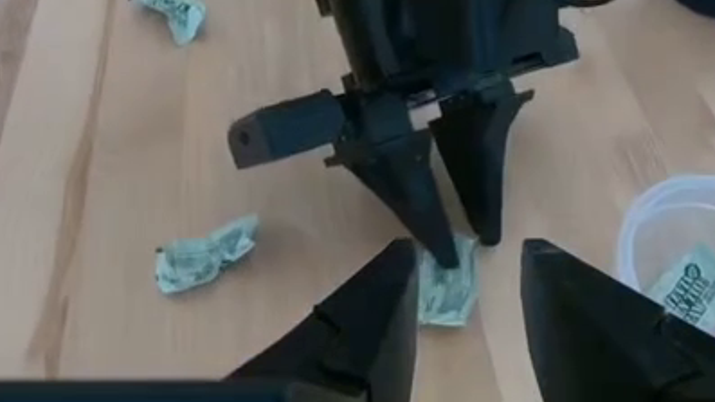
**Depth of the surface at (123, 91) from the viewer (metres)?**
0.348 m

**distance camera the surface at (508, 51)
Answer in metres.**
0.237 m

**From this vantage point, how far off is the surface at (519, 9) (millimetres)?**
231 mm

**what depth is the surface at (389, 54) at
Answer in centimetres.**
25.3 cm

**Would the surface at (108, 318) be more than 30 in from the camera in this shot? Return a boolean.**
false

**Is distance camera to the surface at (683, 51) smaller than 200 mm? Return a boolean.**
false

